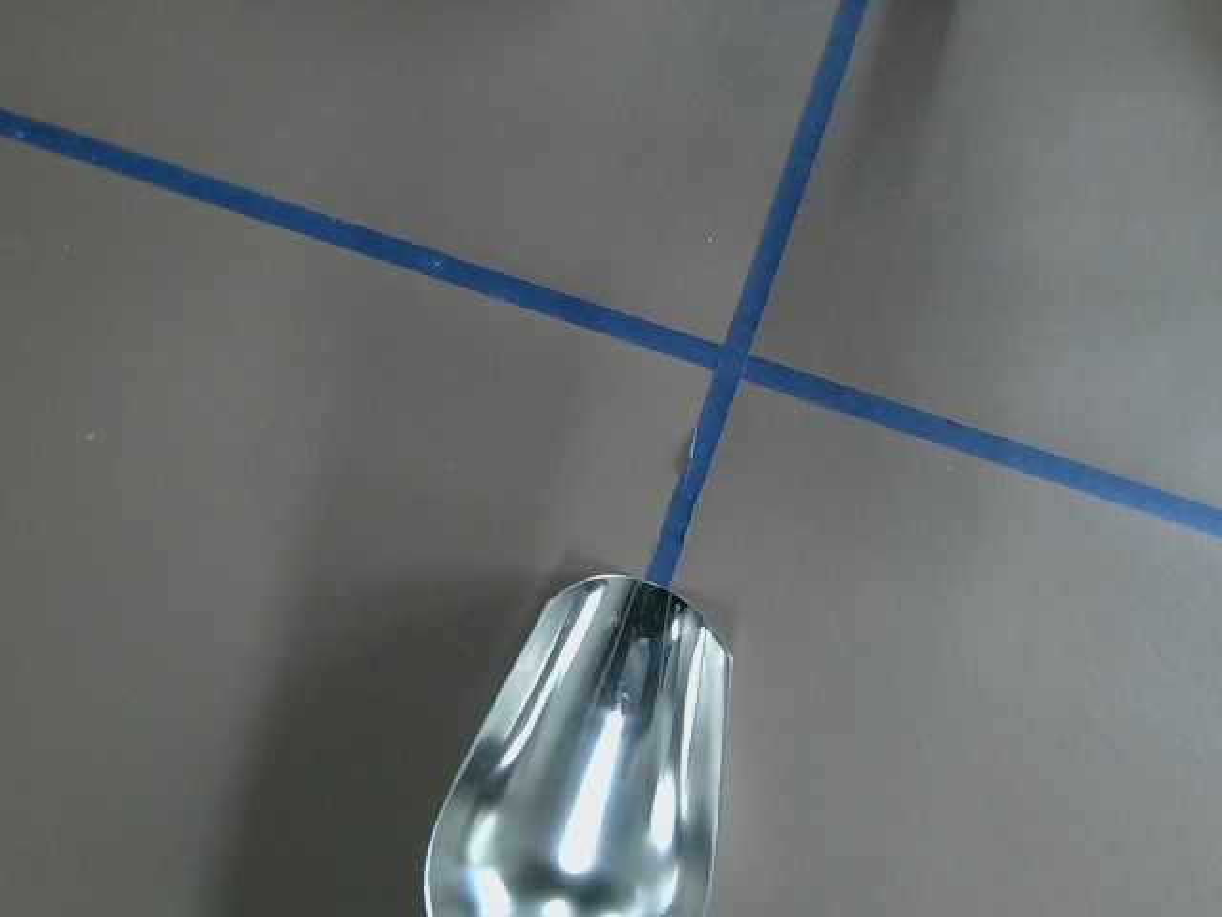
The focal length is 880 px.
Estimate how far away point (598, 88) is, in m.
0.33
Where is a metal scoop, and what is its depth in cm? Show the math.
Position in the image: (579, 812)
Edge pixels: (475, 741), (720, 762)
Apparent size = √((720 − 475)² + (762 − 741)²) = 246 px
Physical size ≈ 8.9 cm
Depth = focal length × physical size / apparent size = 880 × 8.9 / 246 = 31.8 cm
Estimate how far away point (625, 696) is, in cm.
31.7
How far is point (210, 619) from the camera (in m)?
0.34
